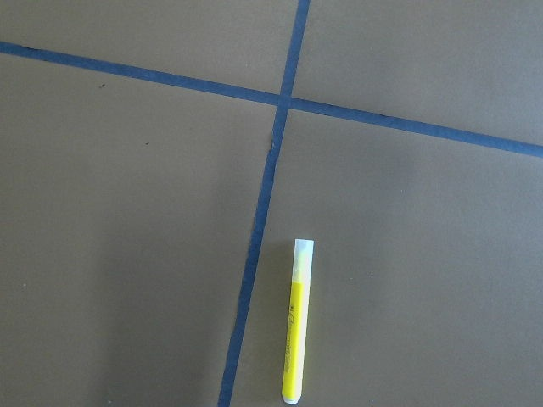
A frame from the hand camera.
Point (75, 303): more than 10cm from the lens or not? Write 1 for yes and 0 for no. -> 1
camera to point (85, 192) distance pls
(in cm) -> About 34.0cm
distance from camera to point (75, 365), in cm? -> About 32.9cm
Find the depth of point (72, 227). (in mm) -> About 337mm
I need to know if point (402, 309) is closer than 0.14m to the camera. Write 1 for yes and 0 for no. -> 0
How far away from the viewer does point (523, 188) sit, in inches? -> About 13.6in
